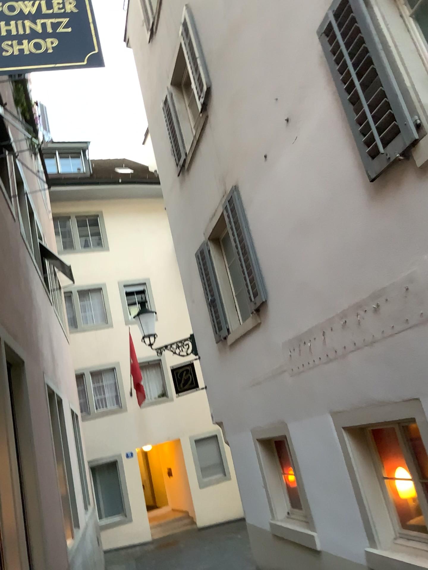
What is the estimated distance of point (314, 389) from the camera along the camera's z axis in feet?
15.5

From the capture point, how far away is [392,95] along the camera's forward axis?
3.08 meters

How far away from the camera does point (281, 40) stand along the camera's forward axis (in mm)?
4461

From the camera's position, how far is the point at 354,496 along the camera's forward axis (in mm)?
4285

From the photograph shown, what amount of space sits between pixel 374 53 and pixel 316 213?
1.44 m

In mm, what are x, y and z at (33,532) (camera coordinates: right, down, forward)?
(-1631, 2303, 4320)

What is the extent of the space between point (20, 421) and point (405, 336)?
3207 mm

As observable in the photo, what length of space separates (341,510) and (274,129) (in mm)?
3803

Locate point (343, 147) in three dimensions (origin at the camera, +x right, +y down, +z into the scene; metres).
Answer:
(1.03, -1.04, 3.76)

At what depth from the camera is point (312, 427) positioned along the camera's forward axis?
484 cm

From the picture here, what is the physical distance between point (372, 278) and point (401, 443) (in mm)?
1400

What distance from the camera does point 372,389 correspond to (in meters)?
3.86

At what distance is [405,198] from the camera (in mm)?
3170

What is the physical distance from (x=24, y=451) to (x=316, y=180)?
3.51 m

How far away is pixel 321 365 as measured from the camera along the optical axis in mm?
4559

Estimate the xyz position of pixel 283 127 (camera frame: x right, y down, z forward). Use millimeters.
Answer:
(690, -1496, 4672)

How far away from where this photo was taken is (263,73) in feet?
16.2
